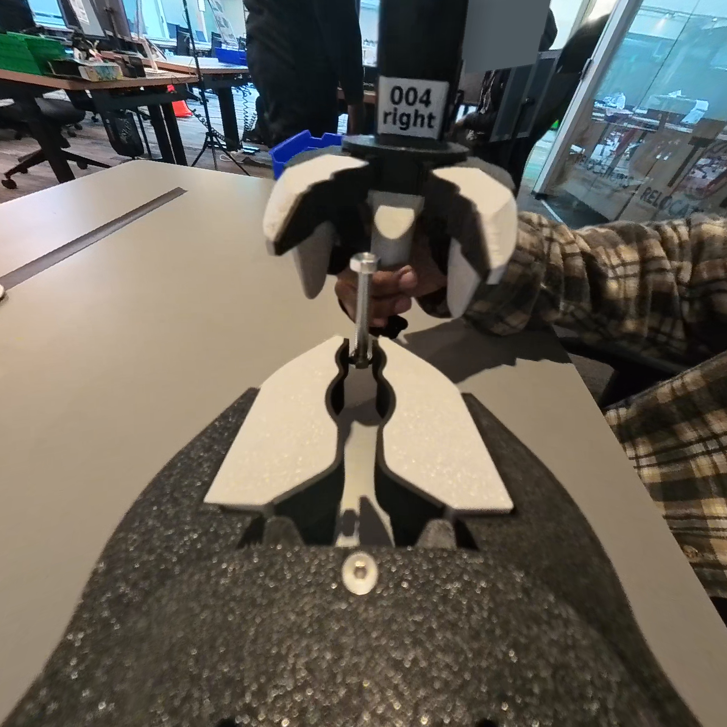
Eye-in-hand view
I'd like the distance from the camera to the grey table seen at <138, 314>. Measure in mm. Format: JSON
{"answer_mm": 298}

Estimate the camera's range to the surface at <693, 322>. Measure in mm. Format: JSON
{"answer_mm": 297}

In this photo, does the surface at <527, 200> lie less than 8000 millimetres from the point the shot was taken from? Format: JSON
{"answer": true}

